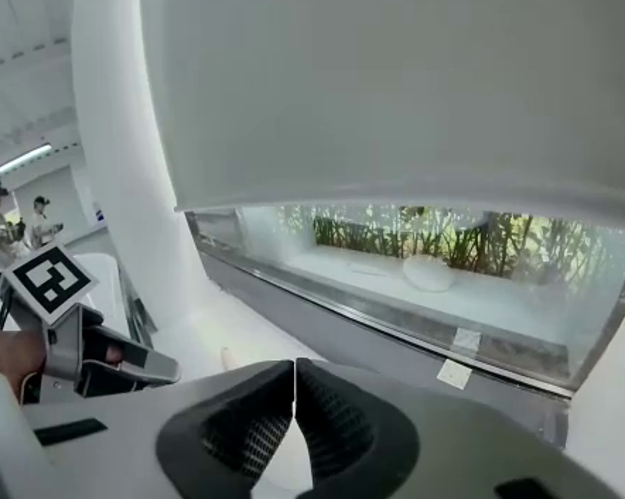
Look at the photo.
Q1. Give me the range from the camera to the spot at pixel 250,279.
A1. 58.1 centimeters

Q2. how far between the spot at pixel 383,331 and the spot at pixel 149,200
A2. 61.7 centimeters

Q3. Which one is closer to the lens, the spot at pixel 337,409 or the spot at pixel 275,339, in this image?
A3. The spot at pixel 337,409

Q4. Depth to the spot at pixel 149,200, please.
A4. 45.7 centimeters

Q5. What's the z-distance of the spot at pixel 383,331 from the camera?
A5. 34.4 centimeters

